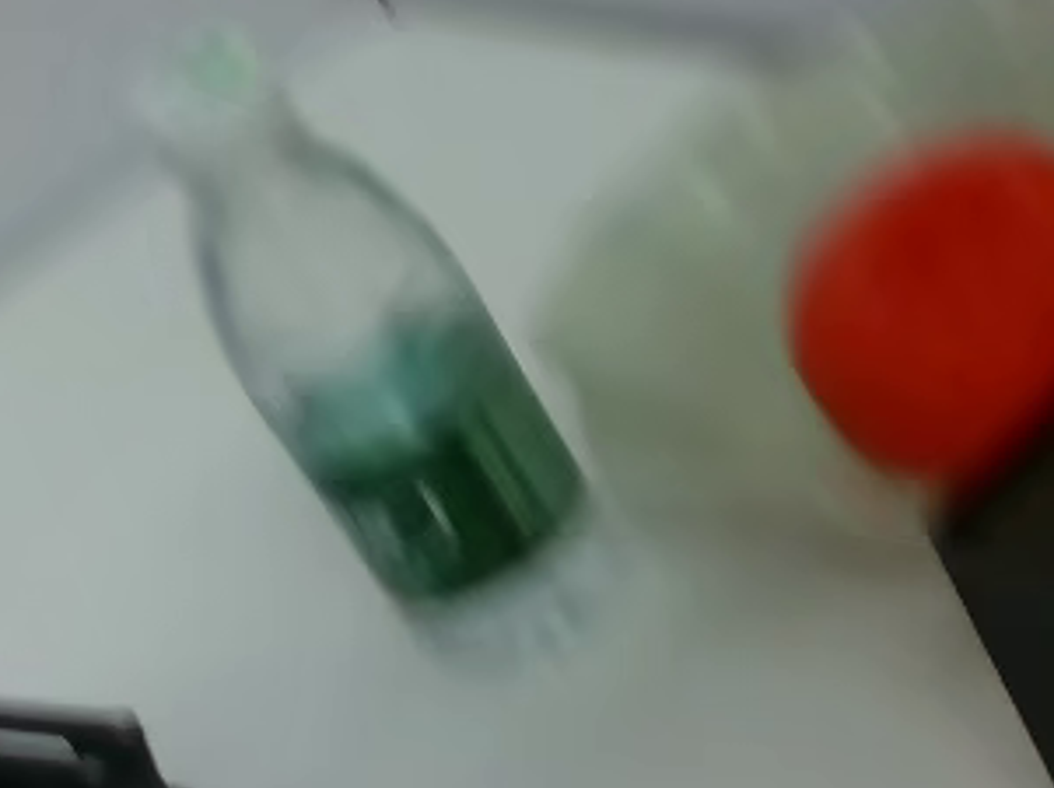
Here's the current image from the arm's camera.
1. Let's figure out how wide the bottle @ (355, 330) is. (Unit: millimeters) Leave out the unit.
58
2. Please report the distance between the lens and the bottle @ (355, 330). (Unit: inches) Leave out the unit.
18.8
